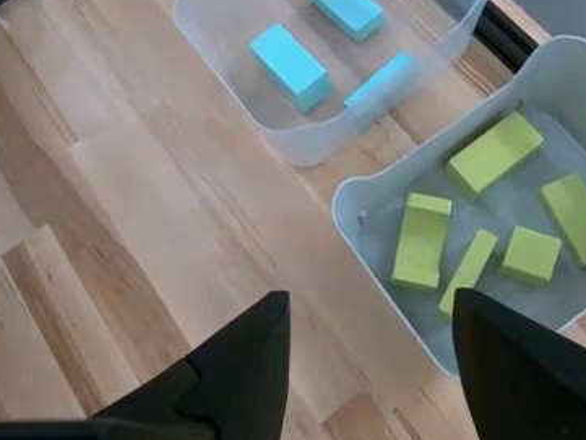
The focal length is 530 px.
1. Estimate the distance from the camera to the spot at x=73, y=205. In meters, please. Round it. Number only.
0.43
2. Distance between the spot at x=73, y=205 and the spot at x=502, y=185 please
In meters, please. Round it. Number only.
0.33
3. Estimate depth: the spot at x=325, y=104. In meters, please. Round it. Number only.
0.42
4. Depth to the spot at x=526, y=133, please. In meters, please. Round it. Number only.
0.36
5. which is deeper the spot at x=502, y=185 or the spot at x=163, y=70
spot at x=163, y=70
